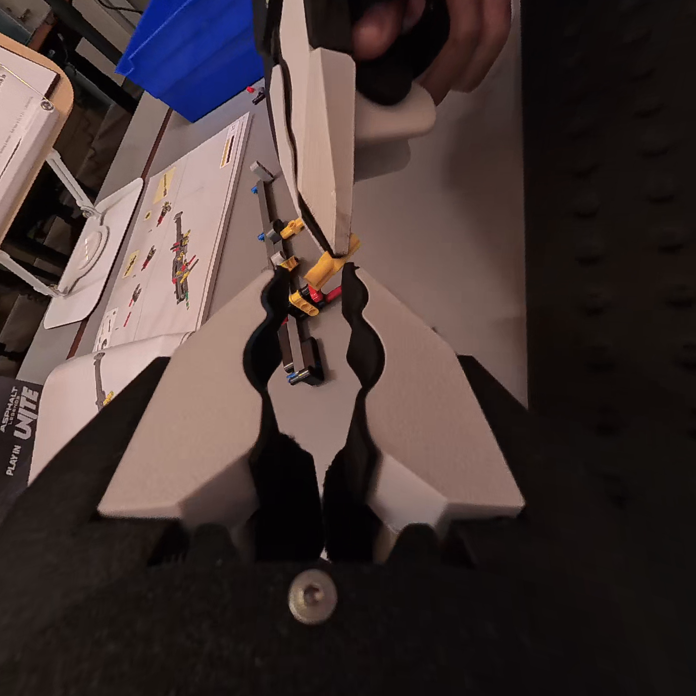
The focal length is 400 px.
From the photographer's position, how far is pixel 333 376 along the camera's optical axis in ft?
0.77

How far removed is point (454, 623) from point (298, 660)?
0.02 metres

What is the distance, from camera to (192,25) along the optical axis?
37.1 centimetres

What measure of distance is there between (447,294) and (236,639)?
0.616 feet

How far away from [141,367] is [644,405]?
1.112 ft

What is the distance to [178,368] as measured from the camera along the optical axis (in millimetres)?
90

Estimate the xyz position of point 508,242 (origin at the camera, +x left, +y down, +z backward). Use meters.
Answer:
(-0.080, -0.055, -0.204)

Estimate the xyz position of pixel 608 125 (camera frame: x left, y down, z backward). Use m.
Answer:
(-0.111, -0.097, -0.173)

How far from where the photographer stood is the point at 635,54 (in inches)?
6.97

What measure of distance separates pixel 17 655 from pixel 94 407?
0.36 metres

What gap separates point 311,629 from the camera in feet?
0.16

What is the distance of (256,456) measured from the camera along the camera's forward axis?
7.3 centimetres

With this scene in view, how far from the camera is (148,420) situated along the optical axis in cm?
7.7

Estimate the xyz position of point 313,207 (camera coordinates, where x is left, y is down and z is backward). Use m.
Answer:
(0.013, -0.050, -0.136)

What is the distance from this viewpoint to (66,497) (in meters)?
0.06

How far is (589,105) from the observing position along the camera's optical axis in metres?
0.18

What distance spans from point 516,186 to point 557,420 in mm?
127

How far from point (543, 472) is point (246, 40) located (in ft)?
1.60
